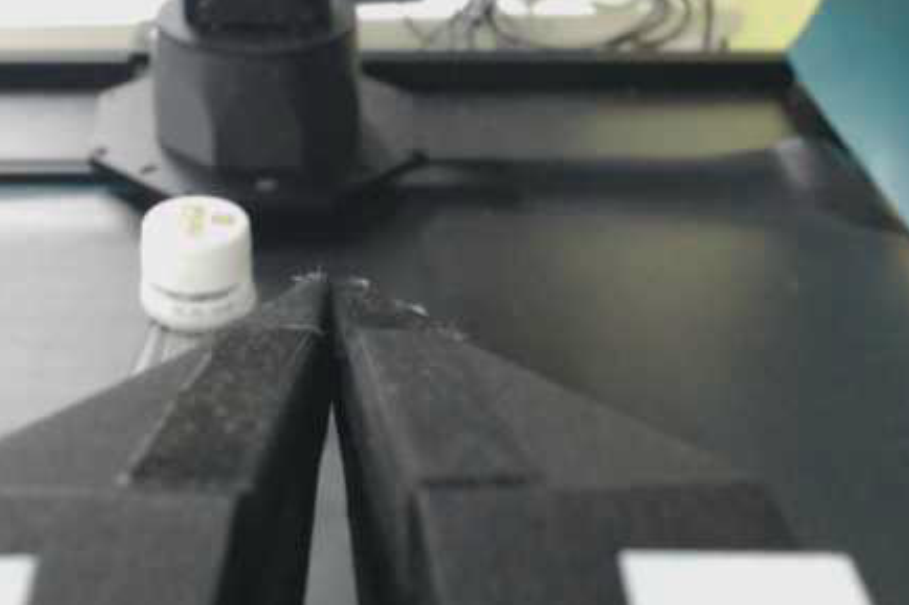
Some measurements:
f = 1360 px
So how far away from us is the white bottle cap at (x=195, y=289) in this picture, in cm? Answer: It's 36.5 centimetres away.
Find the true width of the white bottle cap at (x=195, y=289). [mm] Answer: About 30 millimetres, judging by the image.
